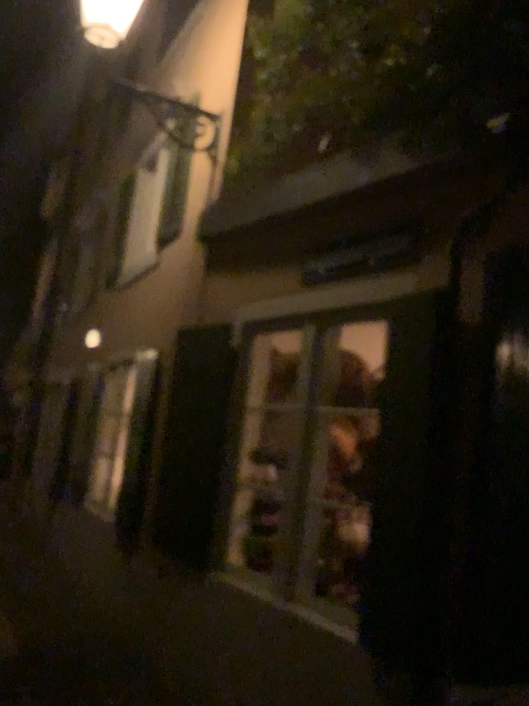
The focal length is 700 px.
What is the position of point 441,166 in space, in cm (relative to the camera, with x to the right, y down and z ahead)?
(80, -84, 316)

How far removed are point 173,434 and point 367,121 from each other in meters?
2.61

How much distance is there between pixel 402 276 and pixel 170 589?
2.59 meters

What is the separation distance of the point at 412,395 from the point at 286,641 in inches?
57.1

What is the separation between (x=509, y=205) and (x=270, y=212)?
1554mm

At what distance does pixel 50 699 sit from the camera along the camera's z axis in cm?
408

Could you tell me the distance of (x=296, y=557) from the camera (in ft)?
12.3

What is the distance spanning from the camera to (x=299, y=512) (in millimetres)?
3754

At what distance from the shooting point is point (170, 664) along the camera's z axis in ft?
14.4

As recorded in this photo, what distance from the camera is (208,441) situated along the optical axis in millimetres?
4456

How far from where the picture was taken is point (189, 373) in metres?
4.73

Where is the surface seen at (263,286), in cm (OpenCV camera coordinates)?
(0, -41, 431)

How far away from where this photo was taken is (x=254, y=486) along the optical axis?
440 cm

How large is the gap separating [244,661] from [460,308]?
2.19 metres

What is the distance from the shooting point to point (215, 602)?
4.11 meters

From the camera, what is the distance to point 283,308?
4096mm

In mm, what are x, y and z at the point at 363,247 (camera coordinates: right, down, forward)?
(506, -537, 3560)

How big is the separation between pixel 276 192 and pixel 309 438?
145 centimetres
